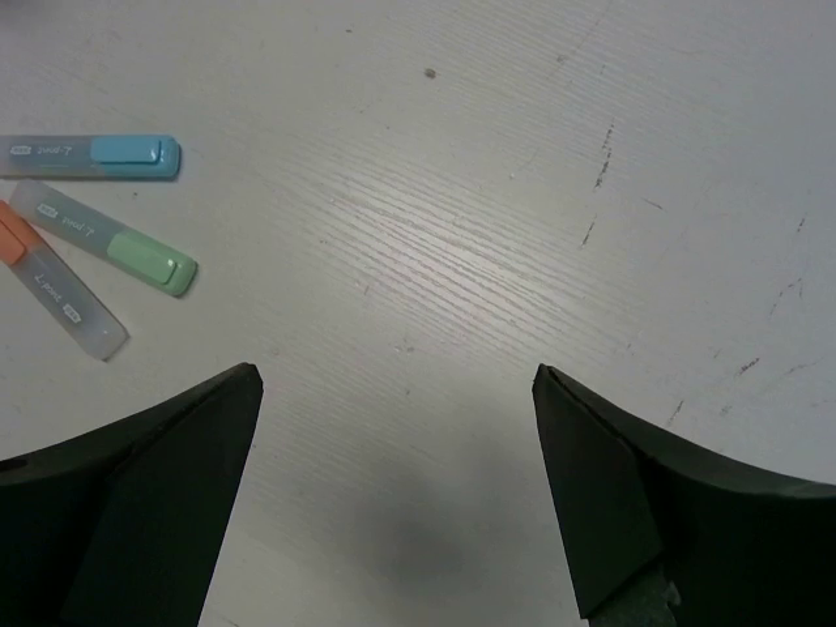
With respect to the gripper tips, the lateral displacement of the green cap is 14.9 cm to the left.
